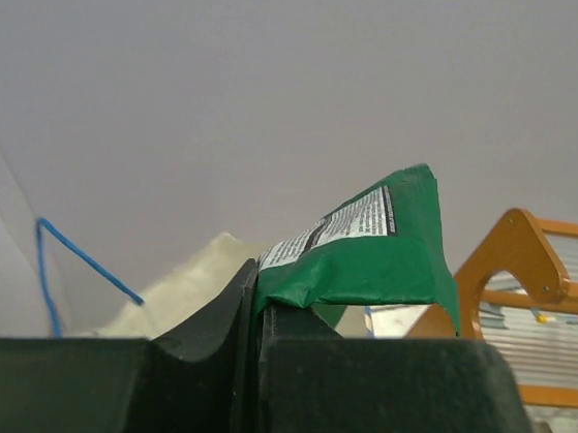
**Question:** Who's closer to the camera, point column 481, row 36 or point column 227, row 56?
**Answer:** point column 227, row 56

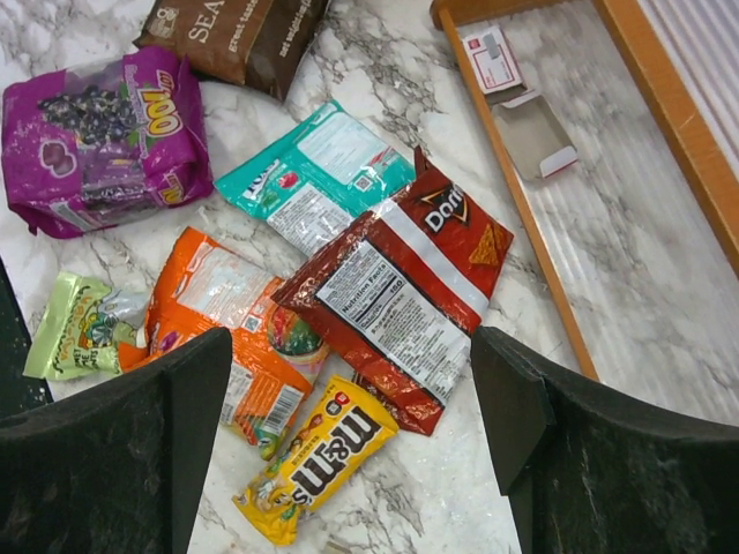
**Question:** Who's closer to the camera, point column 647, row 524 or point column 477, row 477?
**Answer:** point column 647, row 524

